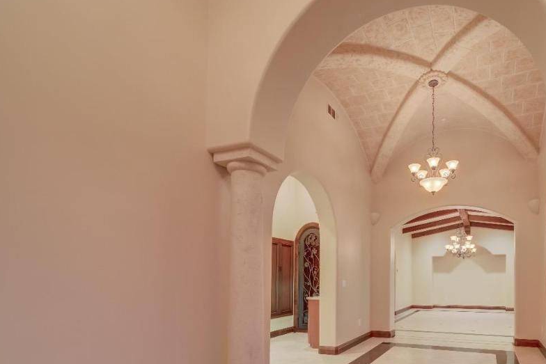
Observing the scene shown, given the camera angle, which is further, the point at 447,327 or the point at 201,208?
the point at 447,327

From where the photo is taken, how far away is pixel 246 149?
3778 millimetres

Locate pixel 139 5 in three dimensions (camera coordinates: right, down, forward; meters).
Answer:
(-1.06, -1.42, 3.44)

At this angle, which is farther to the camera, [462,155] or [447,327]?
[447,327]

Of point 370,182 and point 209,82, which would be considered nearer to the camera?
point 209,82

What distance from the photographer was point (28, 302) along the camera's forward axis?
7.95ft

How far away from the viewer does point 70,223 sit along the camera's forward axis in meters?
2.71

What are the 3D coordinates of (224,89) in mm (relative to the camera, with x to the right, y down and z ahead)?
(-447, -899, 3962)

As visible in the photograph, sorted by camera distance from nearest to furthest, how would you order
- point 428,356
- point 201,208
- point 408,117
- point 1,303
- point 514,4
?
point 1,303
point 514,4
point 201,208
point 428,356
point 408,117

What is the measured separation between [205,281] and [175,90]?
179cm

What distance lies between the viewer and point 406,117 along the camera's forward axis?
696cm

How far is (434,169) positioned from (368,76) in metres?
2.12

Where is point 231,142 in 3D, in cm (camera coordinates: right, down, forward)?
(-37, -37, 381)

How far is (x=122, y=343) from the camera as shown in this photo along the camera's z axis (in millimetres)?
2914

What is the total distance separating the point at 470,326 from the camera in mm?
9730

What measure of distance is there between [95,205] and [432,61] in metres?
4.91

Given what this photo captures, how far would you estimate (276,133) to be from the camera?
410cm

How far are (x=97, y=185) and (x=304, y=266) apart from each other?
6939 millimetres

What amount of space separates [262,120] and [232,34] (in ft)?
2.98

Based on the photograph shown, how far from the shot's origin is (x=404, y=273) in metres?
15.5

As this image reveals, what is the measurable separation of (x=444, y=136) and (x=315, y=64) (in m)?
4.92

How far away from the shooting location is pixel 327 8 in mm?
3619

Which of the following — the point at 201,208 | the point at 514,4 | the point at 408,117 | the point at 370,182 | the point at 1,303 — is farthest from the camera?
the point at 370,182
